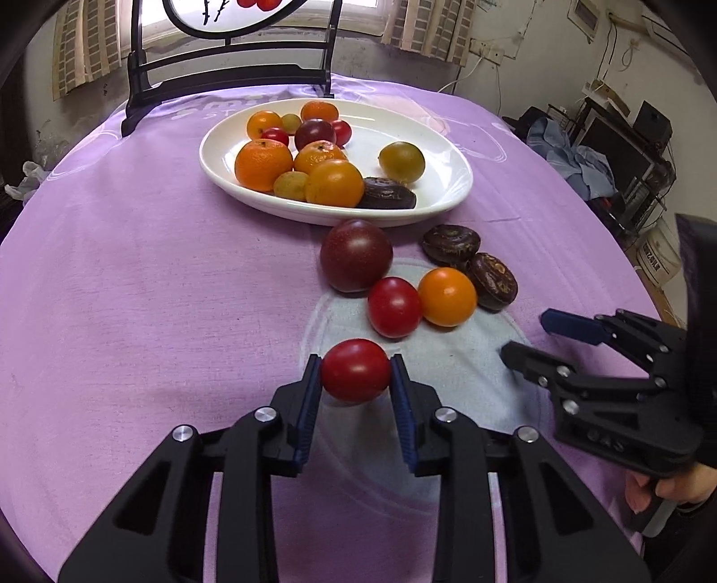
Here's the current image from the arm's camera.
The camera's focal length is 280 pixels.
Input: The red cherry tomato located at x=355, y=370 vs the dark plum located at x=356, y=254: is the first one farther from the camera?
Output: No
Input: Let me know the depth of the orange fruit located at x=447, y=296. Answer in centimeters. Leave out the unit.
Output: 14.4
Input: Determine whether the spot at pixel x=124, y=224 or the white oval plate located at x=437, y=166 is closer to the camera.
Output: spot at pixel x=124, y=224
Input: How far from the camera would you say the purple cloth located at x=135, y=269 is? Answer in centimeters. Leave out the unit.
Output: 14.3
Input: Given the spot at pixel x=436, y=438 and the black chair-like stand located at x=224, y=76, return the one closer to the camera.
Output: spot at pixel x=436, y=438
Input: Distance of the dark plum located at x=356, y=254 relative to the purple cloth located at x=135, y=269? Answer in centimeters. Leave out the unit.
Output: 15.0
